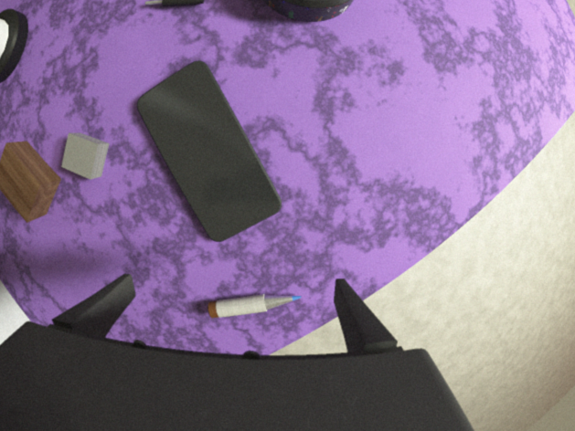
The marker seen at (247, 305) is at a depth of twenty-four centimetres.
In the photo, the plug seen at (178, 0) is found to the left of the gripper.
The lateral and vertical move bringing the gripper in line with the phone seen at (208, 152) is three centimetres left and six centimetres up.
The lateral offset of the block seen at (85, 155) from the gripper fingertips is fourteen centimetres left.
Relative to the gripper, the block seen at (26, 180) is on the left.
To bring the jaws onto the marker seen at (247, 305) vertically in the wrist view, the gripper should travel seven centimetres down.
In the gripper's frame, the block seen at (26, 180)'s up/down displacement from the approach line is five centimetres up.
